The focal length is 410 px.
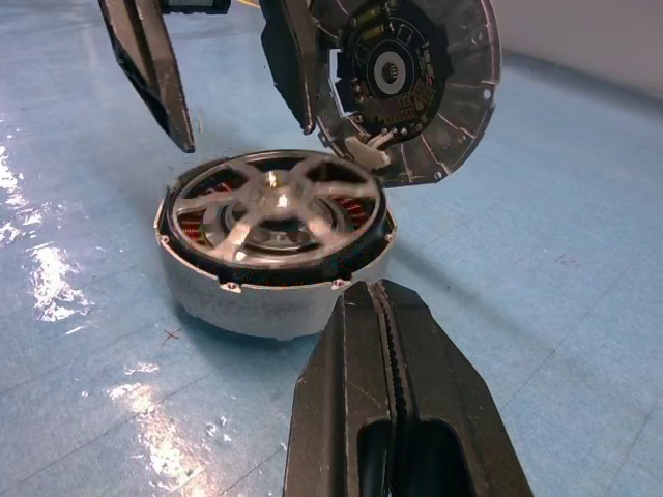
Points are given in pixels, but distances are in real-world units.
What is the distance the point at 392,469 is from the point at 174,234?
111mm

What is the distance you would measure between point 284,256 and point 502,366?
0.316 ft

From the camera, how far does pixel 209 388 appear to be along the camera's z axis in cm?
14.2

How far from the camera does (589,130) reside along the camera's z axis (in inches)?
14.27

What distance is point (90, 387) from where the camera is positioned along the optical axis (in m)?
0.137

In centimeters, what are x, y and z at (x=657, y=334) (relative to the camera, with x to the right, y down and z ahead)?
(14.8, 3.9, 18.0)

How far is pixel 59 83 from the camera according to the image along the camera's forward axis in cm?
34.3

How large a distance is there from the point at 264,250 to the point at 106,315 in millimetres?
73

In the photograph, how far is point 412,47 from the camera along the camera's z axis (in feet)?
0.500

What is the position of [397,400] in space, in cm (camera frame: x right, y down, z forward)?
(1.1, 2.4, 6.4)

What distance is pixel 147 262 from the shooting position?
186 millimetres

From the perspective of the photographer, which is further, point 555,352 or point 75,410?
point 555,352

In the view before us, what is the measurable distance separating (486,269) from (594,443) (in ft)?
0.287

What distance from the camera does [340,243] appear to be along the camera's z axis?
0.476 ft

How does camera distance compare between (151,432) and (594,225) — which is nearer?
(151,432)

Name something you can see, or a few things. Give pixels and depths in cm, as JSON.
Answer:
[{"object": "lid", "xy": [410, 84], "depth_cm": 15.9}, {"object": "motor housing", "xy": [271, 301], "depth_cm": 13.4}]

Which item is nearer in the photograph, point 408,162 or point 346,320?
point 346,320

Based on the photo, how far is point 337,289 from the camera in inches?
5.44
